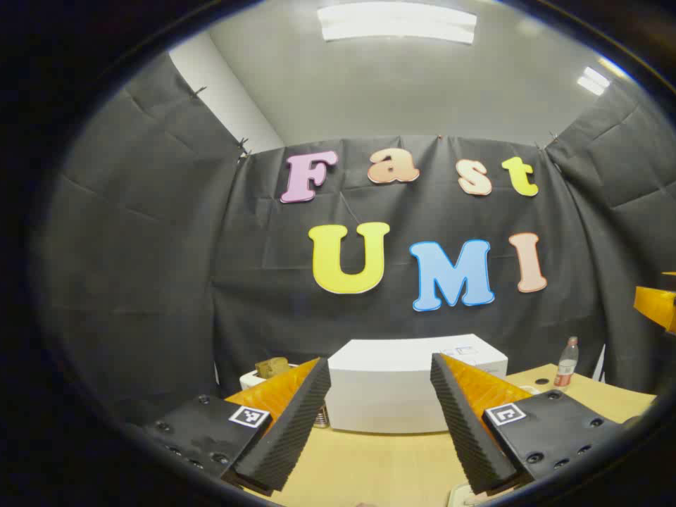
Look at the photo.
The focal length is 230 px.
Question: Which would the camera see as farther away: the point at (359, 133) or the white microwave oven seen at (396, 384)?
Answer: the point at (359, 133)

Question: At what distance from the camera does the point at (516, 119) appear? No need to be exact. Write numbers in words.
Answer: one hundred forty-two centimetres

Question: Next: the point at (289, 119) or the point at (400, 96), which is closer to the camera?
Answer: the point at (400, 96)

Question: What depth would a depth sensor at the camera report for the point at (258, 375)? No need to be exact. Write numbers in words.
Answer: fifty-eight centimetres

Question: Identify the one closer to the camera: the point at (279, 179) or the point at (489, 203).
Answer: the point at (489, 203)

